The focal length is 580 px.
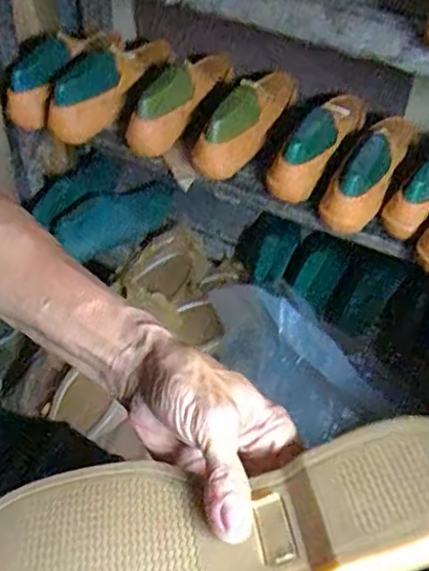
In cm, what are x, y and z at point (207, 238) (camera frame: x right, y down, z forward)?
(-1.5, -9.8, 122.0)

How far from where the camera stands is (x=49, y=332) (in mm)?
412

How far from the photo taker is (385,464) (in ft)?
1.031

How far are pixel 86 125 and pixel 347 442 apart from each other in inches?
31.24

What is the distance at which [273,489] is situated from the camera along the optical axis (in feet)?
1.090

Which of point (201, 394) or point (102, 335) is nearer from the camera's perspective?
point (201, 394)

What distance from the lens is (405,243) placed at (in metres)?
0.824

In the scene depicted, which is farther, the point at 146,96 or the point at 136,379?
the point at 146,96

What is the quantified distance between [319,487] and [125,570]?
113 mm

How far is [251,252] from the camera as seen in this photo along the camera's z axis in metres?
1.182

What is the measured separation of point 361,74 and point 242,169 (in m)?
0.394

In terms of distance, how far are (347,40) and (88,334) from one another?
1.609 feet

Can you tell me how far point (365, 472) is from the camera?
31.6 centimetres

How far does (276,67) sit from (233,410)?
993mm

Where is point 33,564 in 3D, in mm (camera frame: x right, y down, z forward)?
(-97, 151, 307)

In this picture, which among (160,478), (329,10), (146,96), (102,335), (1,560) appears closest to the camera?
(1,560)

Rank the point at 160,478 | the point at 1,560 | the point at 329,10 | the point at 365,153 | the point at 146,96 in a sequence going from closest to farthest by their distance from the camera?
the point at 1,560 < the point at 160,478 < the point at 329,10 < the point at 365,153 < the point at 146,96

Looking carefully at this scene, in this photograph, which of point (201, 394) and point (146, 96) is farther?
point (146, 96)

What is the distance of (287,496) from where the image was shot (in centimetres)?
32.6

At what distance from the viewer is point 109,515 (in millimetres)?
330

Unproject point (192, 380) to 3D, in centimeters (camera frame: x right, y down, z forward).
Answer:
(-1.3, 5.8, 35.0)

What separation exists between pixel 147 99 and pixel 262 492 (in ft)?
2.338

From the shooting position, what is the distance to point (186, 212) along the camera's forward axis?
1221 mm
